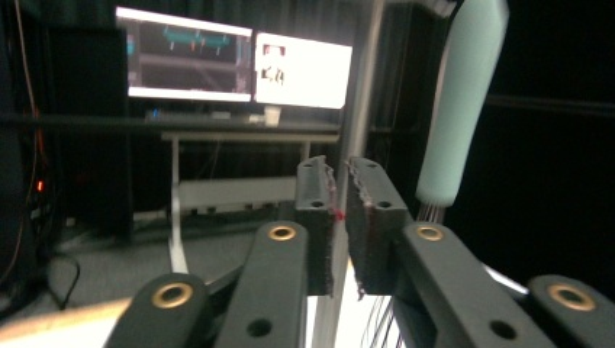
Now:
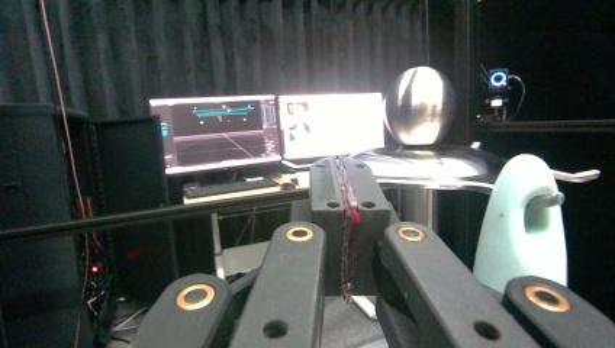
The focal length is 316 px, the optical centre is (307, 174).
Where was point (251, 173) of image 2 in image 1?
[219, 107]
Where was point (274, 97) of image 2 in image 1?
[252, 34]
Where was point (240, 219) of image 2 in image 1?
[201, 155]
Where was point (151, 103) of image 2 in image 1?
[117, 15]
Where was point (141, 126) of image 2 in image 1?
[103, 38]
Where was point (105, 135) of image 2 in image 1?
[61, 41]
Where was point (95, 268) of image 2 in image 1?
[40, 184]
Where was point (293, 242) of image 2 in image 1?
on the gripper
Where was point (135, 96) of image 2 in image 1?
[99, 4]
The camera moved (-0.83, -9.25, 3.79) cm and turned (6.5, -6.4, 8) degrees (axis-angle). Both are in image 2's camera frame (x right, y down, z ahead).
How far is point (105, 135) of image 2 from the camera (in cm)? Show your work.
In image 1: (61, 41)
Lens distortion: small
Without the rotation = (61, 41) rotated by (-6.5, 6.4, -8) degrees = (108, 118)
Parallax in y = 118 - 135 = -17 px
Pixels from centre = 118 - 174 = -56 px
Depth = (focal length * move down - pixels from centre * move ahead) / parallax = (316 * (-9.25) - (-56) * 3.79) / (-17) = (-2923 - (-212.24)) / (-17) = -2710.76 / (-17) = 159.5 cm
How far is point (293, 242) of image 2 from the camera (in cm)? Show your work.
In image 1: it moves with the camera, so can't triangulate
Estimated depth ≈ 7.1 cm
